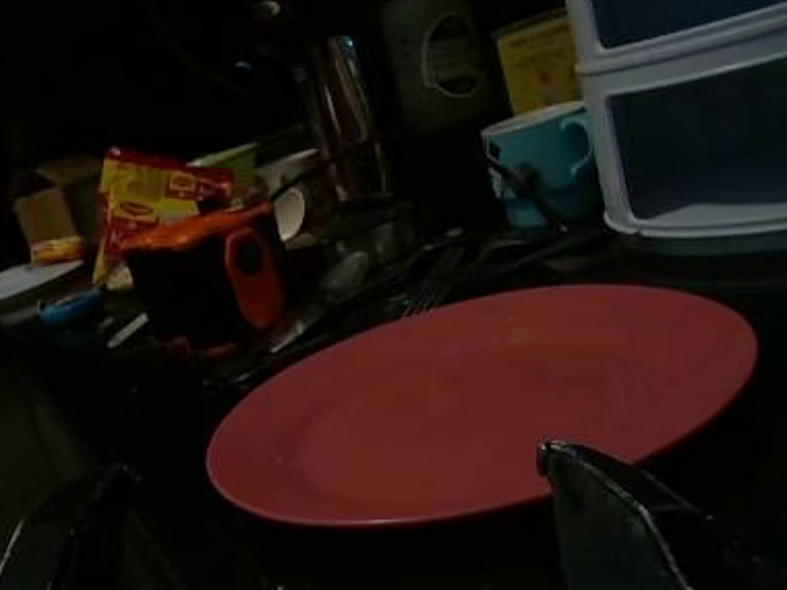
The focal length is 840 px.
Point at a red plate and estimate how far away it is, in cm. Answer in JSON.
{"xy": [415, 423], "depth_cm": 37.2}
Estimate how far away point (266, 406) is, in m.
0.42
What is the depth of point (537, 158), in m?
0.65
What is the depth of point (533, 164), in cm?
64.9
